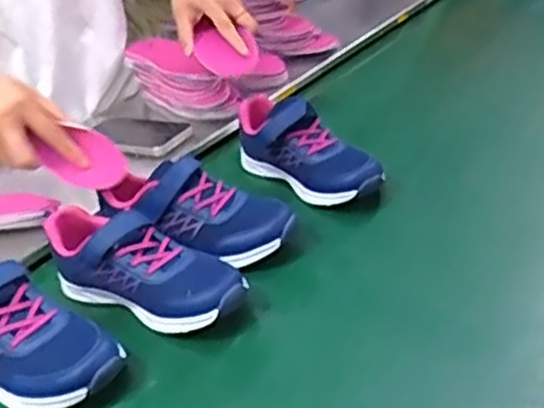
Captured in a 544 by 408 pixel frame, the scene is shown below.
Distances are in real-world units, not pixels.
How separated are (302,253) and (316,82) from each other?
0.533 meters

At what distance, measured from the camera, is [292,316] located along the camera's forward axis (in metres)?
0.654

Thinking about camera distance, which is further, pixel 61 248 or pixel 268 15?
pixel 268 15

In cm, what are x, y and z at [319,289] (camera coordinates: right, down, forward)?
(4.5, 8.0, 67.2)

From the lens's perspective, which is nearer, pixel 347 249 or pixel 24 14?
pixel 347 249

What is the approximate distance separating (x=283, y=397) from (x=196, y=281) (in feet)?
0.423

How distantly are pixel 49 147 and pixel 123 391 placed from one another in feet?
0.928

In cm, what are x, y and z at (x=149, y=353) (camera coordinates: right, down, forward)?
(-11.0, 13.5, 66.0)

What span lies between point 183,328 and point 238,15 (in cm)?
45.8

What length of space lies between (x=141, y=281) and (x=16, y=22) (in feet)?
1.714

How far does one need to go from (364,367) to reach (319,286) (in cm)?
10.8

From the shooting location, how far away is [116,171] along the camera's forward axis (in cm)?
79.3

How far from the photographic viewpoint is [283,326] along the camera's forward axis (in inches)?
25.50

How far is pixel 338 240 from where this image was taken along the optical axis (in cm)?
74.4

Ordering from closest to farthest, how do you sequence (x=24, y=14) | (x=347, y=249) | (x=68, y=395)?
(x=68, y=395)
(x=347, y=249)
(x=24, y=14)

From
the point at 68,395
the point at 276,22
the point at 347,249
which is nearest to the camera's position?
the point at 68,395

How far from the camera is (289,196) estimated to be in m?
0.876

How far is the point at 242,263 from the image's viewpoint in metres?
0.731

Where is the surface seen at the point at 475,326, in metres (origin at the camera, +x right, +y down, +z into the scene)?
(0.173, 0.104, 0.600)

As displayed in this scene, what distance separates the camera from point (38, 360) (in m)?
0.620

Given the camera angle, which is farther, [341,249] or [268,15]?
[268,15]

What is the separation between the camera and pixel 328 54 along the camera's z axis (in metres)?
1.161

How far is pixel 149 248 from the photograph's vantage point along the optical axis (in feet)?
2.251
